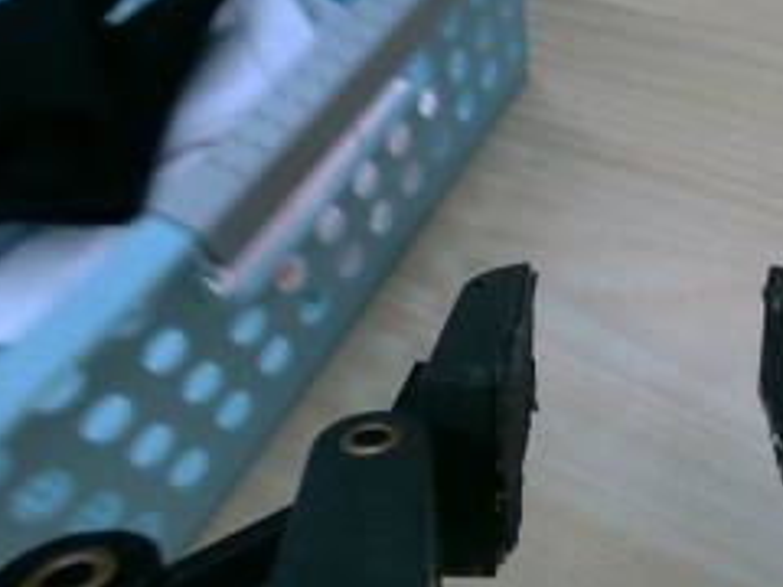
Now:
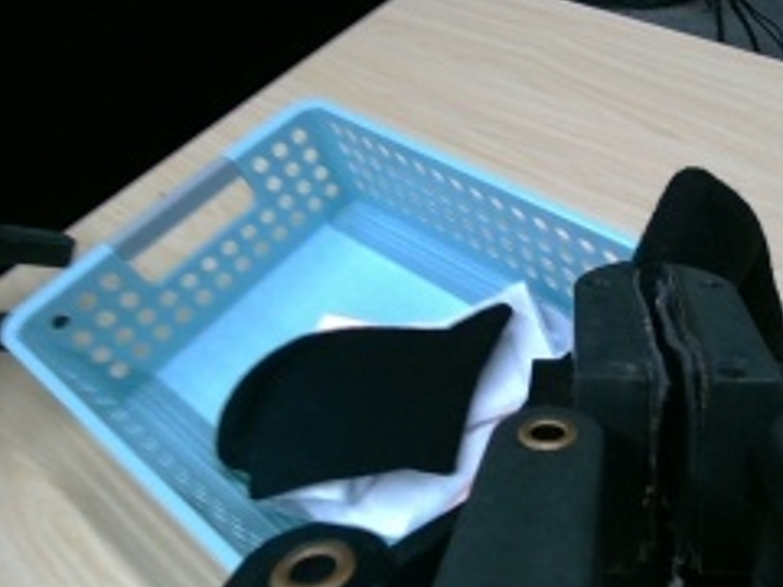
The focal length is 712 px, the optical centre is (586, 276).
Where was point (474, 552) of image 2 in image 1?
on the gripper
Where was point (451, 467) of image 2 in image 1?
[135, 212]
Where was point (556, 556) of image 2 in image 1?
on the gripper
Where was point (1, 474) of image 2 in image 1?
out of view
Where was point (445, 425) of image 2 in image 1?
[116, 143]
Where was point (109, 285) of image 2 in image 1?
out of view
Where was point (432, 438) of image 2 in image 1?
[91, 164]
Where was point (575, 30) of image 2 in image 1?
out of view
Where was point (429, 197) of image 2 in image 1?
out of view
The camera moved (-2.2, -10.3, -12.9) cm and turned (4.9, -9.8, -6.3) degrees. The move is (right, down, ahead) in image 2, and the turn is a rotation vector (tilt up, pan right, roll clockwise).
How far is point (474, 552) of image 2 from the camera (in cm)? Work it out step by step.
Same point in image 1: it moves with the camera, so can't triangulate
Estimated depth: about 5.6 cm
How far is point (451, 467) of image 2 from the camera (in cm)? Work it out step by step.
Same point in image 1: (135, 212)
Lens distortion: small
With the camera's turn undone = (135, 212) rotated by (-4.9, 9.8, 6.3) degrees = (298, 238)
Parallax in y = 238 - 467 = -229 px
Pixels from centre = 238 - 276 = -38 px
Depth = (focal length * move down - pixels from centre * move ahead) / parallax = (712 * (-10.3) - (-38) * (-12.9)) / (-229) = (-7333.6 - 490.2) / (-229) = -7823.8 / (-229) = 34.2 cm
